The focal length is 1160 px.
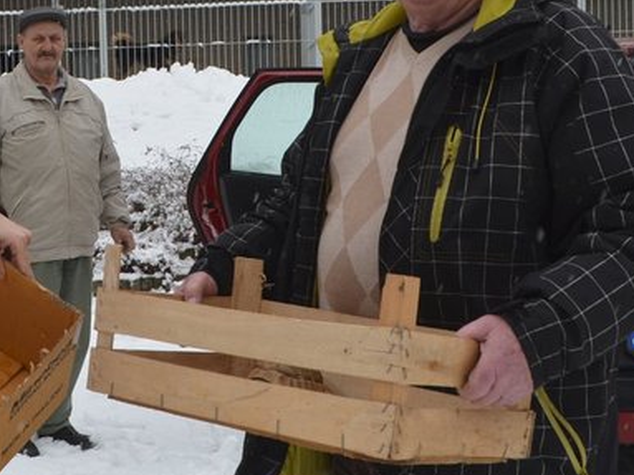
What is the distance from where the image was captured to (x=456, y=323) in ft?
6.87

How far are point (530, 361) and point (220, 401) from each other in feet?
1.82

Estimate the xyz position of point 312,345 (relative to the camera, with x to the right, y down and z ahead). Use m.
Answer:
(-0.01, 0.18, 1.93)

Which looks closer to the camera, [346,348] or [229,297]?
[346,348]

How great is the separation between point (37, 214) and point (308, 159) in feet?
10.8

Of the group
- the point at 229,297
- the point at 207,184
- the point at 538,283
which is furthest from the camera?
the point at 207,184

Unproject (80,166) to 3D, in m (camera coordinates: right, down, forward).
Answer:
(-1.15, -0.34, 5.54)

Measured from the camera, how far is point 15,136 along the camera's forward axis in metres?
5.40

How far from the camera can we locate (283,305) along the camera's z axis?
7.54 feet

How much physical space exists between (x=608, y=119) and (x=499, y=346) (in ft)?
1.46

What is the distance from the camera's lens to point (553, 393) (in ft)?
6.83

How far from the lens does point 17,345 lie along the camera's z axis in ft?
8.39

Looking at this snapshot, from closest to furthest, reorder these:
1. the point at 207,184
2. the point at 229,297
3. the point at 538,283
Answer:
the point at 538,283 < the point at 229,297 < the point at 207,184

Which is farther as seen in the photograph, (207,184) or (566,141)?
(207,184)

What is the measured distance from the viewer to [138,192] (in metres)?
10.5

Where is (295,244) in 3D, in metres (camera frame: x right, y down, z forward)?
(-0.05, 0.01, 2.38)

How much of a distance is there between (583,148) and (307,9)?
55.5 feet

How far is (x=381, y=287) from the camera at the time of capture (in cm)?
217

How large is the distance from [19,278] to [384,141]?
828mm

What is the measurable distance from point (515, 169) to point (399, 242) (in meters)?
0.25

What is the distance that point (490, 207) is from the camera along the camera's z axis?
203 centimetres

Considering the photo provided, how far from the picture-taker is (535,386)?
1867 millimetres
